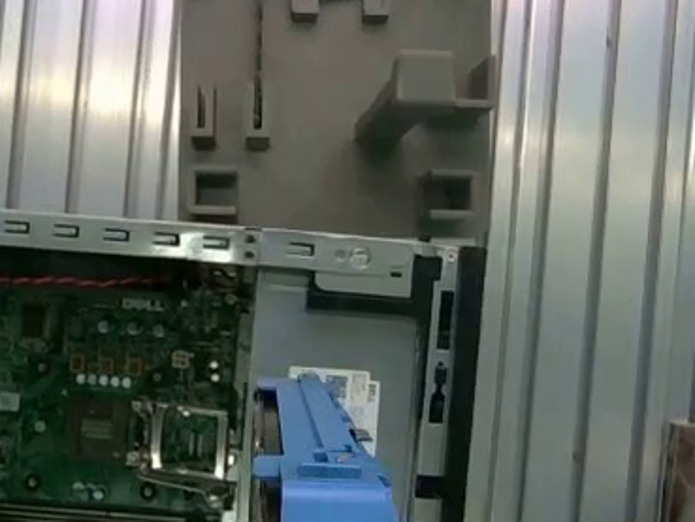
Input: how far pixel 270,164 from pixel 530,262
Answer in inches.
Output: About 7.5 inches, straight-line.
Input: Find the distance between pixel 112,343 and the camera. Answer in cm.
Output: That's 47.3 centimeters.
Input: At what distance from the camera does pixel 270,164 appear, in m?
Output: Approximately 0.496 meters.
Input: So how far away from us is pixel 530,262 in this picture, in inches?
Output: 20.8 inches, roughly.
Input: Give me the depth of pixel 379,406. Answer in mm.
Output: 350 millimeters from the camera.
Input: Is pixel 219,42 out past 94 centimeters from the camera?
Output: No
